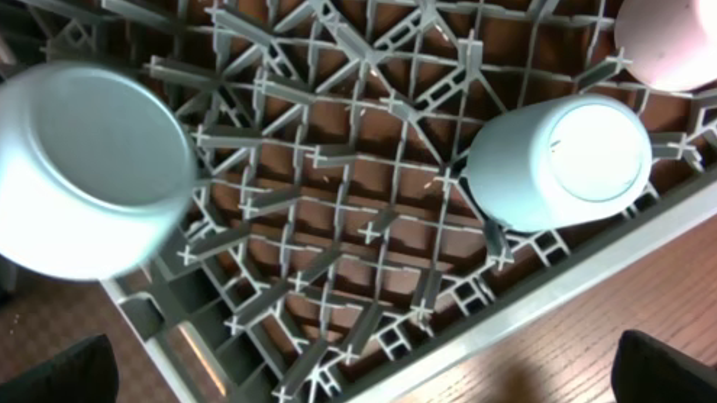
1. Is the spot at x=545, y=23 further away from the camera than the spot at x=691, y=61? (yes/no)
yes
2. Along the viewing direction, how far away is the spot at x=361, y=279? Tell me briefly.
I'd say 36.7 cm.
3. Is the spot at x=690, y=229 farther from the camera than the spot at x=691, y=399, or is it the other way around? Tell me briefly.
Probably the spot at x=690, y=229.
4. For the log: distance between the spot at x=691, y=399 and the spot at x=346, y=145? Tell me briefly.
Best guess: 29.1 cm.
